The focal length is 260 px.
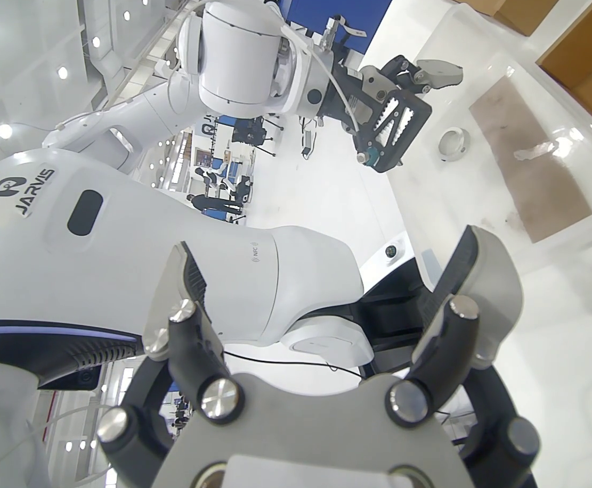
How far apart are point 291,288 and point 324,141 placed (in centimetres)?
213.1

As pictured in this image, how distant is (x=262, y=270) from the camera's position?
436 mm

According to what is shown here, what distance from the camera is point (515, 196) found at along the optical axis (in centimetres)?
28.1

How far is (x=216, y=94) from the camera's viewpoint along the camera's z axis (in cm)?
26.0

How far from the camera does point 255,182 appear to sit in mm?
4189

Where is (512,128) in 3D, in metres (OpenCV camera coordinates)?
(0.271, -0.143, 0.285)

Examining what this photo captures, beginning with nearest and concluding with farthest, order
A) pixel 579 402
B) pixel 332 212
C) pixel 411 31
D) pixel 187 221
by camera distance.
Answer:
pixel 579 402
pixel 187 221
pixel 411 31
pixel 332 212

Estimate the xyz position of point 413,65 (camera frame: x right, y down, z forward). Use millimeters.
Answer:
(133, -198, 260)

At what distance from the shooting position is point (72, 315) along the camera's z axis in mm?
271

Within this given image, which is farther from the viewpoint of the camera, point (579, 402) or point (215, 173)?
point (215, 173)

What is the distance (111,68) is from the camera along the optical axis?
4195 millimetres

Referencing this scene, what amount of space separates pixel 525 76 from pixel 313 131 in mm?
2467

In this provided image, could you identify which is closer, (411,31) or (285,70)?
(285,70)

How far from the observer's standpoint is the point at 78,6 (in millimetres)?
3297

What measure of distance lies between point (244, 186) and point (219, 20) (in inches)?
149.12

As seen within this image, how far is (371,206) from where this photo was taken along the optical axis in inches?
63.26

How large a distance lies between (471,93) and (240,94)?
33.0 centimetres
